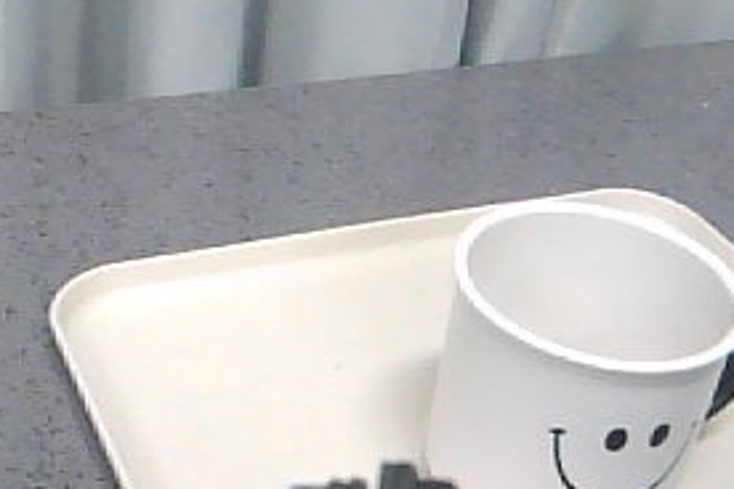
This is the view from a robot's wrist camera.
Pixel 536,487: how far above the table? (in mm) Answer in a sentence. Pixel 536,487 is 35 mm above the table.
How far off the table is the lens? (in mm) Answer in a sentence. The camera is 303 mm above the table.
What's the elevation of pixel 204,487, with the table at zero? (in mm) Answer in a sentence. Pixel 204,487 is 0 mm above the table.
